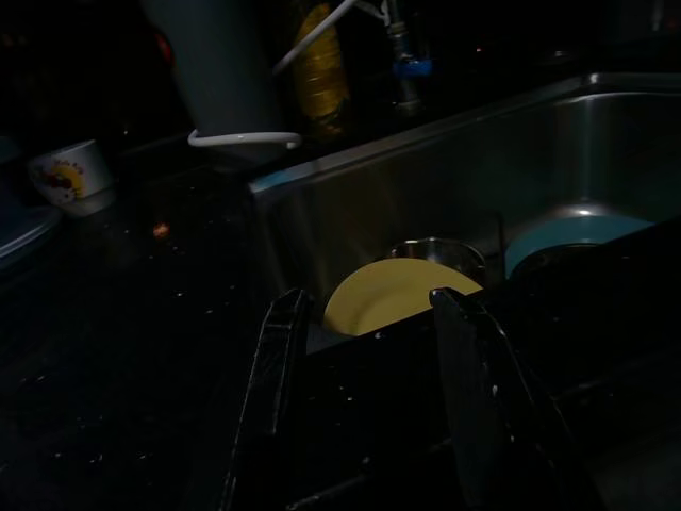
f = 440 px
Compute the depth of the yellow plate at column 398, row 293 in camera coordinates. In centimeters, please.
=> 44.5 cm
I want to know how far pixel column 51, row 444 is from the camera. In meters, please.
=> 0.197 m
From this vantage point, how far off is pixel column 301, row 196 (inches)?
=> 20.8 in
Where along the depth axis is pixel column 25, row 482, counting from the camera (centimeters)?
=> 18.1 cm
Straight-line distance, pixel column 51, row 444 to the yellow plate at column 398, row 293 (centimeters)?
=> 31.6 cm
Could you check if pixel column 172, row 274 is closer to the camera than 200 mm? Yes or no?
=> no
